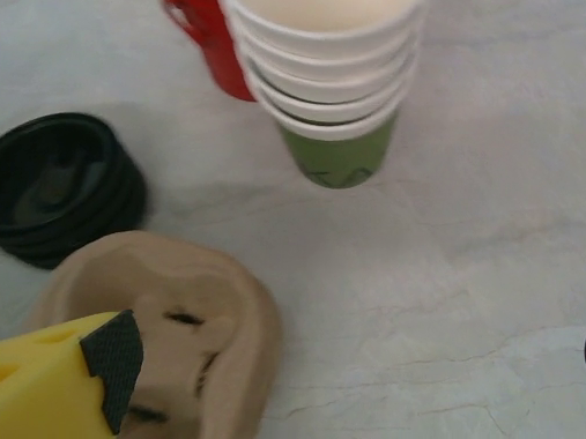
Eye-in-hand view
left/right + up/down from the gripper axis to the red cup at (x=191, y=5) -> It's 10.0 cm left and 3.9 cm up.
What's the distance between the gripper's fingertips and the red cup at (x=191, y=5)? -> It's 23.7 cm.
